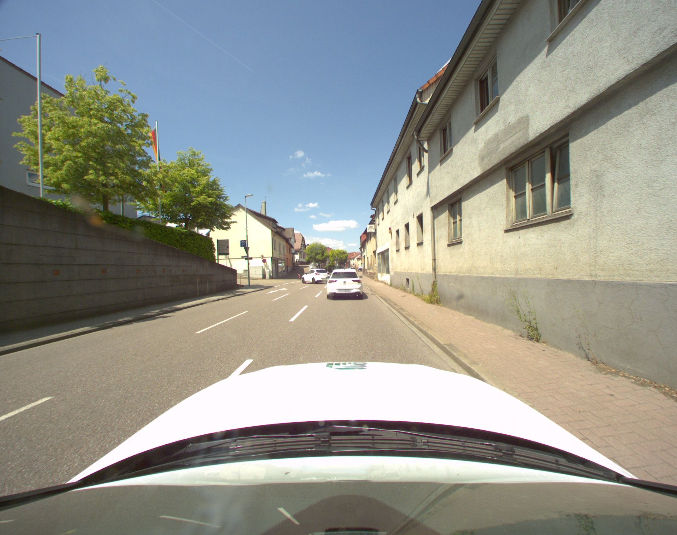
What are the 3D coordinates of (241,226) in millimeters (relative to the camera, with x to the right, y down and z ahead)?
(-14710, -5675, 36467)

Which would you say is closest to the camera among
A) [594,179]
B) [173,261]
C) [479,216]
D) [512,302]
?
[594,179]

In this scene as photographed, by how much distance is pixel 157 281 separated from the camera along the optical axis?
12.1 metres

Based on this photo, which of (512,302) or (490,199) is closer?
(512,302)

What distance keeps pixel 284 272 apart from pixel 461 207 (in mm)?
42650

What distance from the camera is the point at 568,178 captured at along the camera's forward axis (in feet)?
11.9

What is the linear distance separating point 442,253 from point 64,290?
12.2 m

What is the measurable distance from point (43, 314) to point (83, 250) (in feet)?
7.50

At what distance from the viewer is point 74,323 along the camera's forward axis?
7.70 metres

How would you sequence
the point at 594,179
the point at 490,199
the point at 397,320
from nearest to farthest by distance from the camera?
1. the point at 594,179
2. the point at 490,199
3. the point at 397,320

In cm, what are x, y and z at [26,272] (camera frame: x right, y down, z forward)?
(-894, 17, 714)

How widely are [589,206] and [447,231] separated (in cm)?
446

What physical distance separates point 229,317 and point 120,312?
212 inches

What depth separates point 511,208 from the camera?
502 cm

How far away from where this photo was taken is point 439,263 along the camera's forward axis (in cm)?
840

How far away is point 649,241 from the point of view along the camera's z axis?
2699 millimetres

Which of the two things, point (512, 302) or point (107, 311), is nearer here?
point (512, 302)

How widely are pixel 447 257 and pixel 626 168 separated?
4.94m

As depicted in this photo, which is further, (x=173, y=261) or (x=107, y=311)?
(x=173, y=261)

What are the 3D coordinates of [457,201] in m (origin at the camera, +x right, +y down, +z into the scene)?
(3.32, -1.84, 7.33)

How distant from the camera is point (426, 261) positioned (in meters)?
10.00

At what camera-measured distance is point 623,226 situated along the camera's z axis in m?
2.94

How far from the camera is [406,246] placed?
1344 cm
